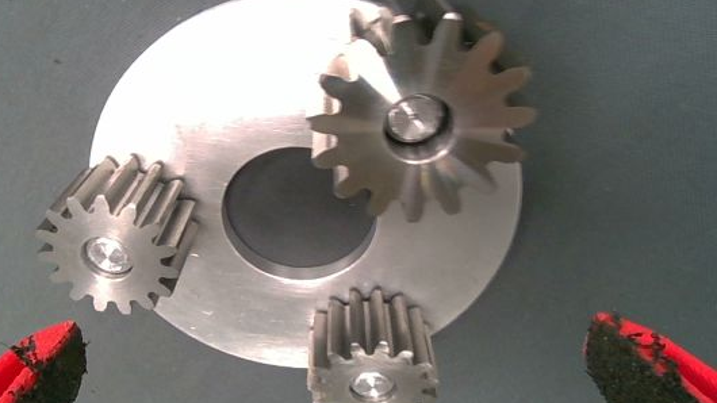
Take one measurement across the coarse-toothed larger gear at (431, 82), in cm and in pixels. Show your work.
Real size ~ 4.5 cm
Edges: (397, 199), (453, 12)
Size in pixels = sqrt((453 - 397)**2 + (199 - 12)**2) = 195 px
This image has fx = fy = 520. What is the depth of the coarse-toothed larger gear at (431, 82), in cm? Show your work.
Distance = focal length * real size / size in pixels = 520 * 4.5 / 195 = 12.0 cm
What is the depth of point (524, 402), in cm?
21.0
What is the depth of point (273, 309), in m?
0.186
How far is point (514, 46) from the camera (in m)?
0.143
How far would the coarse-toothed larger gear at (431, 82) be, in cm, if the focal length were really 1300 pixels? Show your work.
Distance = focal length * real size / size in pixels = 1300 * 4.5 / 195 = 30.0 cm
